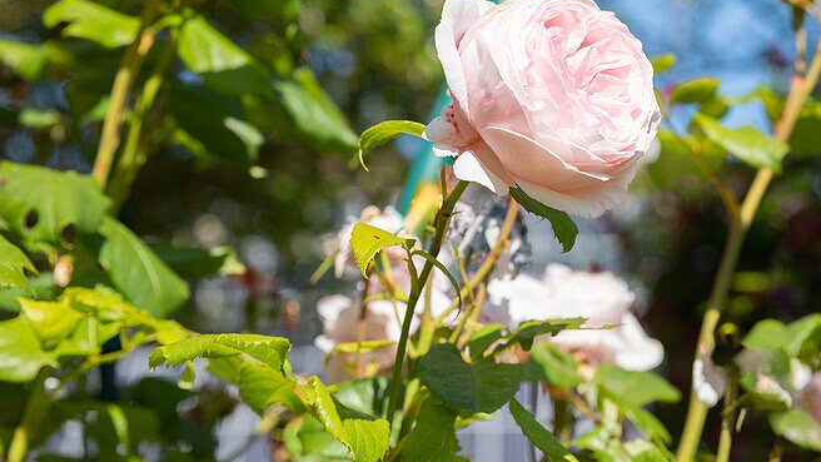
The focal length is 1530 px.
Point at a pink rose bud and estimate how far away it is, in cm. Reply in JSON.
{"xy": [545, 99], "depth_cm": 47.5}
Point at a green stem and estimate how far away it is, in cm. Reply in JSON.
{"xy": [741, 234], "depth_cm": 70.0}
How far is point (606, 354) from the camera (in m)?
0.684
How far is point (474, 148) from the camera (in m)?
0.487
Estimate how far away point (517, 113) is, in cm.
47.5
